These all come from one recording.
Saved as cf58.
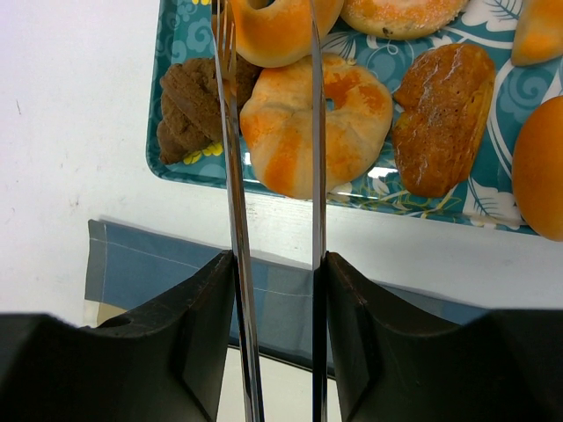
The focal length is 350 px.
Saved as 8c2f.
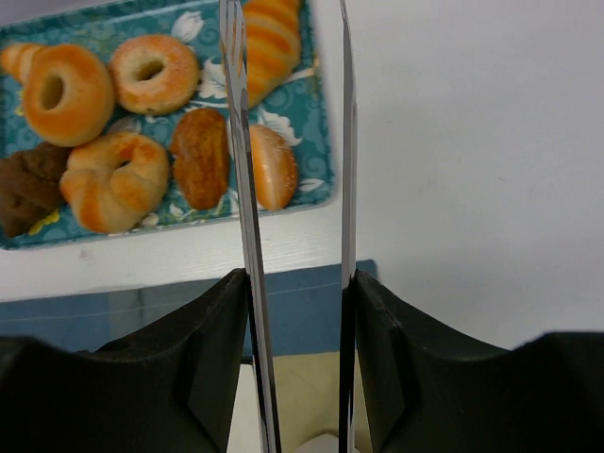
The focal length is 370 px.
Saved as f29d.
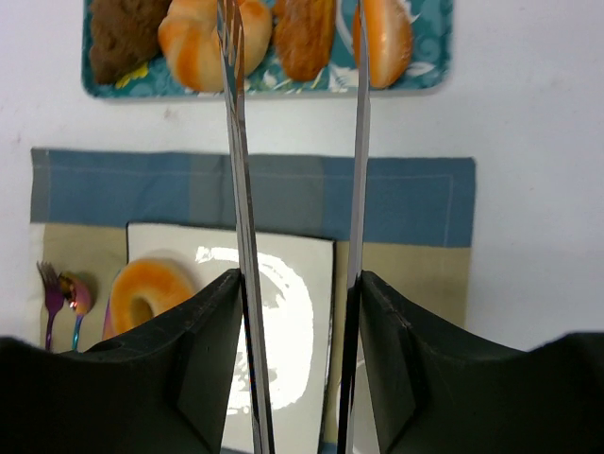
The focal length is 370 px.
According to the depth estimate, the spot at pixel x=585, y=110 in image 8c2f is 354 mm from the camera.
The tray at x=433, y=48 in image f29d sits 340 mm from the camera.
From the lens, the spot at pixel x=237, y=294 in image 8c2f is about 126 mm away.
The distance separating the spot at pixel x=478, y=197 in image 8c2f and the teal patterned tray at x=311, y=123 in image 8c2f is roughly 179 mm.
